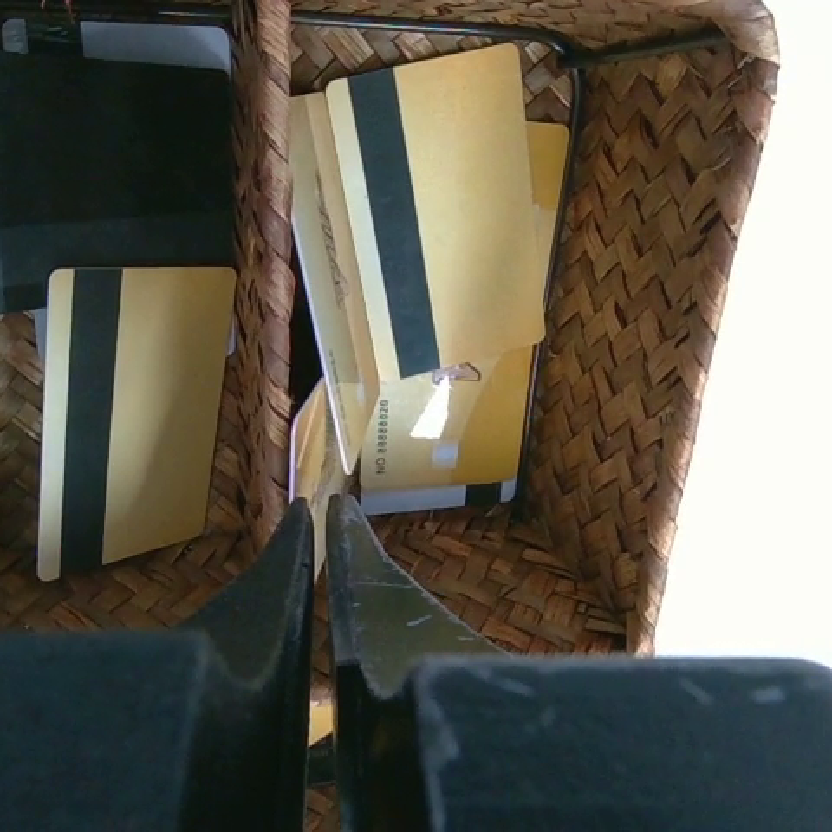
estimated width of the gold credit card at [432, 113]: 5.3 centimetres.
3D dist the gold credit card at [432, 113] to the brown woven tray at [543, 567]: 13.5 centimetres.
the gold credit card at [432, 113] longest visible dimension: 8.5 centimetres.
